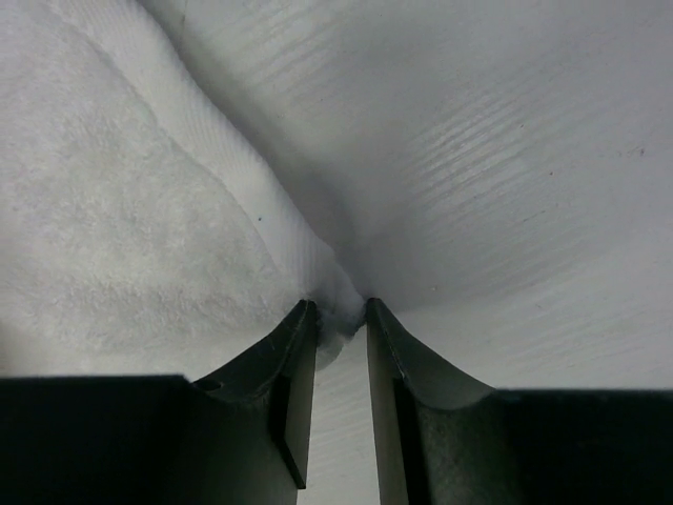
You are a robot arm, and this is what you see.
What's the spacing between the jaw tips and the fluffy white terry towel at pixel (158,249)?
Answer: 0.066 meters
